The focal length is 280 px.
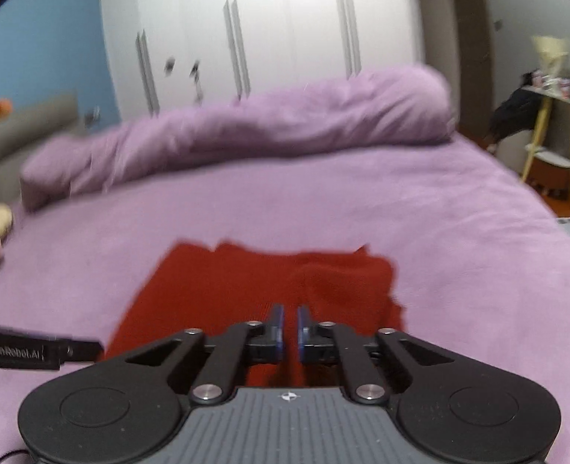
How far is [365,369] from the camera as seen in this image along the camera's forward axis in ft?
0.207

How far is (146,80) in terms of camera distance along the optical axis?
1797 mm

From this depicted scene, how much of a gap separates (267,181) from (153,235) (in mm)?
236

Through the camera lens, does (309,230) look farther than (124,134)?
No

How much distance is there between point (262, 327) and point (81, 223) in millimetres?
697

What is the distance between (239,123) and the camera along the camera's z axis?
0.620m

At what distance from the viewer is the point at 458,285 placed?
0.734 ft

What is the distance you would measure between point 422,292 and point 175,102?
2212 millimetres

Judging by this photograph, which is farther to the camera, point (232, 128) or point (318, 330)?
point (232, 128)

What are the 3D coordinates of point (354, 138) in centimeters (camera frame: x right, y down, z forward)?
(16.1, -22.0, 60.6)

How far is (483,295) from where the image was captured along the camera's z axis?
204 mm

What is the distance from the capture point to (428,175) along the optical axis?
0.435 m

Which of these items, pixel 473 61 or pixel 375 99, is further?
pixel 473 61

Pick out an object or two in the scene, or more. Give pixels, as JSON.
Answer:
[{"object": "red garment", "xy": [248, 280]}]

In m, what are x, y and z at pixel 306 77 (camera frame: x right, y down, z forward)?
(0.141, -1.068, 1.694)

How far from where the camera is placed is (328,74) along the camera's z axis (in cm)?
165.3

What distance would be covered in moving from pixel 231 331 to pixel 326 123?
1.997ft

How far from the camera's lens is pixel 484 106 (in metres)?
2.111
